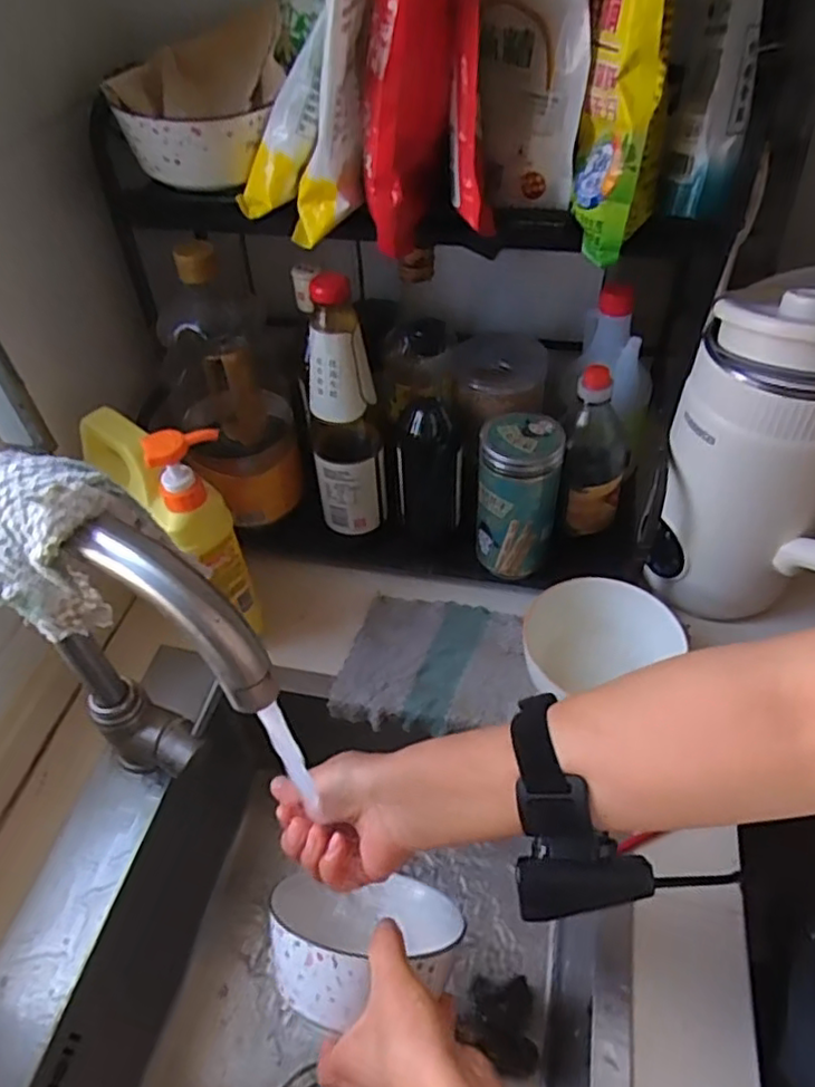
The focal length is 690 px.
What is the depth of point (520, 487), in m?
0.607
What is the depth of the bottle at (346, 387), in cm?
62.0
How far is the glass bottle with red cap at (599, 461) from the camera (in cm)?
63.6
